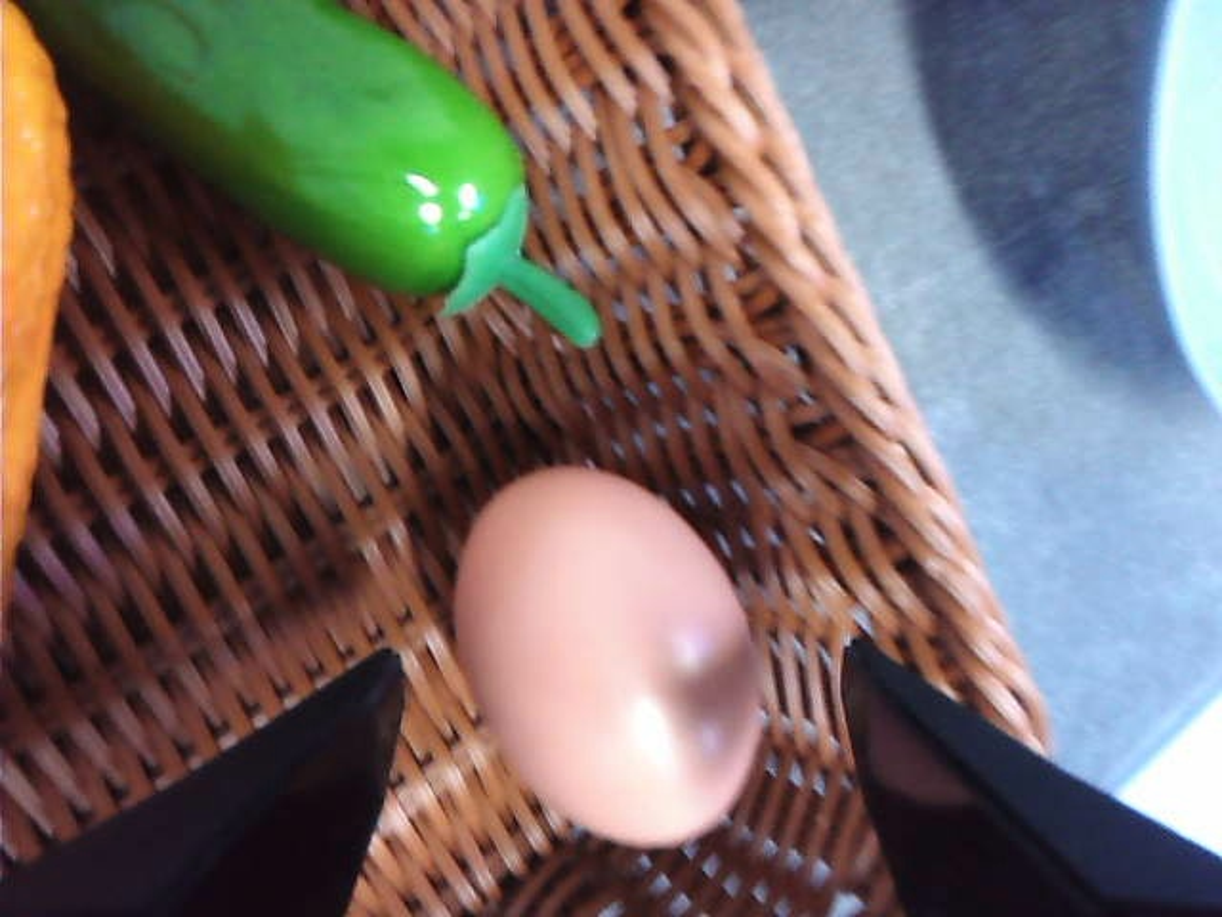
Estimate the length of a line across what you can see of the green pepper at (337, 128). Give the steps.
Actual size ≈ 3.0 cm
Opposite edges: (276, 227), (394, 37)
Size in the image = sqrt((394 - 276)^2 + (227 - 37)^2) = 224 px
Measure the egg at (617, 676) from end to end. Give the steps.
Actual size ≈ 6.0 cm
Opposite edges: (536, 472), (683, 839)
Size in the image = sqrt((683 - 536)^2 + (839 - 472)^2) = 395 px
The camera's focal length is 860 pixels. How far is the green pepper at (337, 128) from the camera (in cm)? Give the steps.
Distance = focal length * actual size / size in the image = 860 * 3.0 / 224 = 11.5 cm
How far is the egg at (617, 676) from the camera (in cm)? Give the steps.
Distance = focal length * actual size / size in the image = 860 * 6.0 / 395 = 13.1 cm
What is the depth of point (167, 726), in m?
0.14
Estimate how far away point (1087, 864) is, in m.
0.07
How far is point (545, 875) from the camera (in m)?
0.16
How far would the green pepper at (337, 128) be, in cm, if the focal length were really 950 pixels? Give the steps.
Distance = focal length * actual size / size in the image = 950 * 3.0 / 224 = 12.7 cm
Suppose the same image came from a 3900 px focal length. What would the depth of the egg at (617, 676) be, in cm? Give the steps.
Distance = focal length * actual size / size in the image = 3900 * 6.0 / 395 = 59.2 cm
